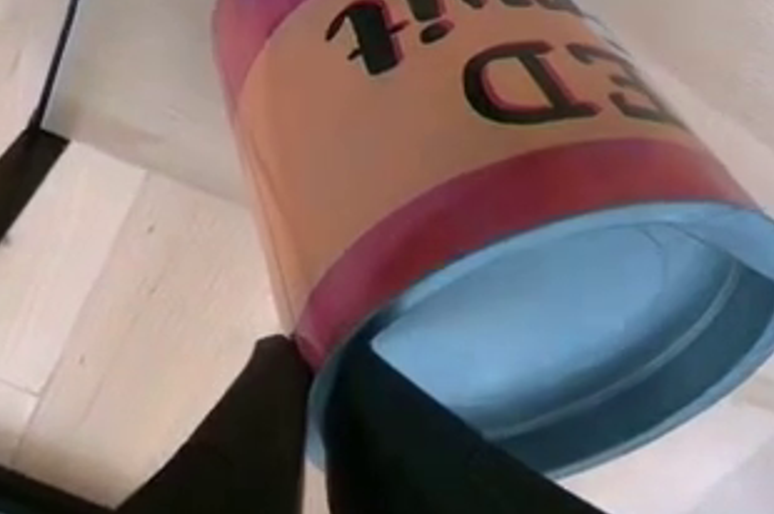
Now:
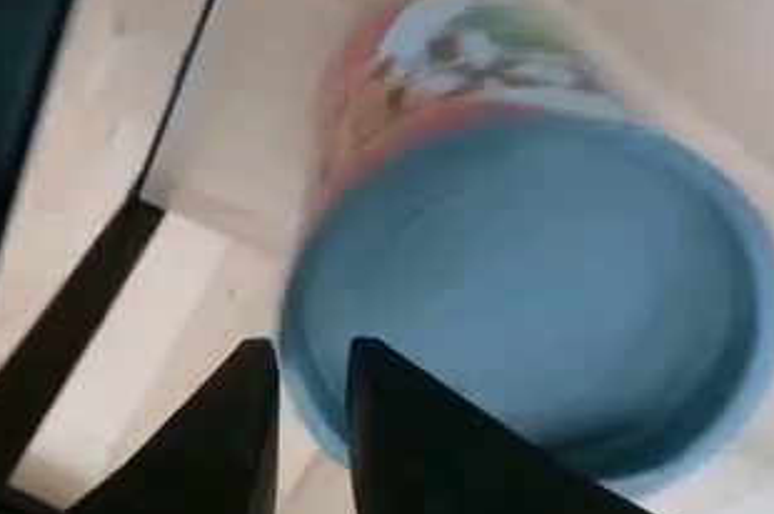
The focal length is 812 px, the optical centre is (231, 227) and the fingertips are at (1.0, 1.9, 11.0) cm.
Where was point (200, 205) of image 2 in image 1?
[111, 134]
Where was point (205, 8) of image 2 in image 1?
out of view
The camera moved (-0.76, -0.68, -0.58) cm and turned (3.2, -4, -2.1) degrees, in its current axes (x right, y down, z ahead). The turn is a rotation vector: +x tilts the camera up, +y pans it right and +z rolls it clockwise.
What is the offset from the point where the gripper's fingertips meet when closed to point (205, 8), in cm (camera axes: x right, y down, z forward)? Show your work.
Same point in image 1: out of view, so can't triangulate
Estimated depth ~ 18.0 cm
Right of the camera = (x - centre x) * depth / focal length = (205 - 231) * 18.0 / 812 = -0.6 cm
Down from the camera = (y - centre y) * depth / focal length = (8 - 227) * 18.0 / 812 = -4.9 cm
Offset = (right, down, depth) - fingertips = (-0.6, -4.9, 18.0) - (1.0, 1.9, 11.0) = (-1.6, -6.8, 7.0) cm
If I closed now, would that point be between the fingertips? no
